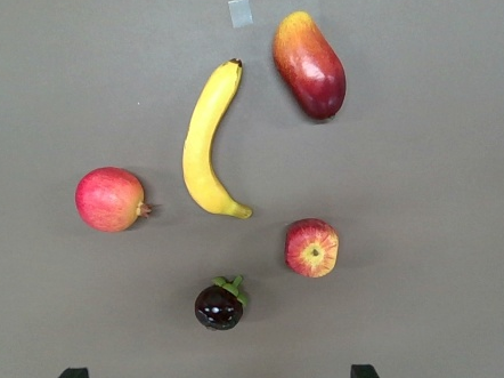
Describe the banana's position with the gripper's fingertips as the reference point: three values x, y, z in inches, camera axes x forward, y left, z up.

14.3, 1.7, 3.5

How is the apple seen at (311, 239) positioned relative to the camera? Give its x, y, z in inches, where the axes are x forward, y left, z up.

20.3, -2.8, -1.4

